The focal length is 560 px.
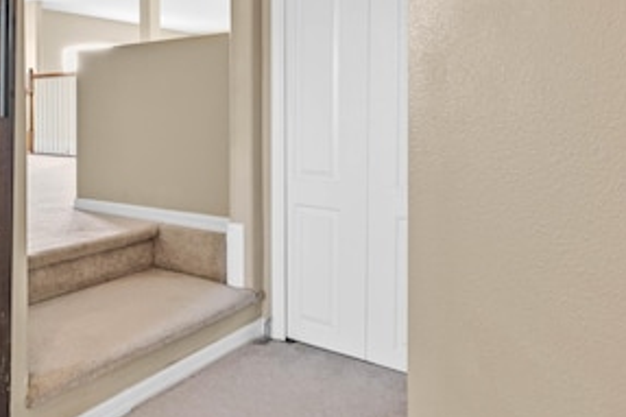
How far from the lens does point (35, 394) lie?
1631 mm

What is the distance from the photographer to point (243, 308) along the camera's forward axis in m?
2.54

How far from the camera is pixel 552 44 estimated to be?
0.86 metres

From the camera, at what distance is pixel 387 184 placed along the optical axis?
7.66 feet

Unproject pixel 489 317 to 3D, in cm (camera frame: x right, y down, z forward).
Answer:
(29, 17, 103)

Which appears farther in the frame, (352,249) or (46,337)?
(352,249)

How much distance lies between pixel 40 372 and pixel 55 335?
314 mm

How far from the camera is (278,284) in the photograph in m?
2.65

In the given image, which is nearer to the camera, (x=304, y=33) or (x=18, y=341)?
(x=18, y=341)

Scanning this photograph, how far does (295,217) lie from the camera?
257cm

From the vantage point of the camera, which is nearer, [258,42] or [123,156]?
[258,42]

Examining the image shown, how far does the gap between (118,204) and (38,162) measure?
297cm

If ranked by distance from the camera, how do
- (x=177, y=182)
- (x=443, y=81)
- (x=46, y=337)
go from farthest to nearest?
(x=177, y=182)
(x=46, y=337)
(x=443, y=81)

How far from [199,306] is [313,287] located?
52 centimetres

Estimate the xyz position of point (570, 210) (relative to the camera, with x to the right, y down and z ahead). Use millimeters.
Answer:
(362, -7, 874)

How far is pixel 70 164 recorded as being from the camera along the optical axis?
5.34m

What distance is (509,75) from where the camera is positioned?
93cm

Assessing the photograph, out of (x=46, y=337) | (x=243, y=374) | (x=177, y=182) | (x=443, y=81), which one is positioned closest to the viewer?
(x=443, y=81)

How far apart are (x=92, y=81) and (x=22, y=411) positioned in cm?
209

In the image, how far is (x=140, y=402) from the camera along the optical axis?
6.62ft

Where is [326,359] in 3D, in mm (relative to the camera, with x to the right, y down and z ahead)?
(31, 605, 2511)

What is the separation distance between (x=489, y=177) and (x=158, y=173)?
90.3 inches

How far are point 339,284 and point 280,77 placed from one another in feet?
3.09
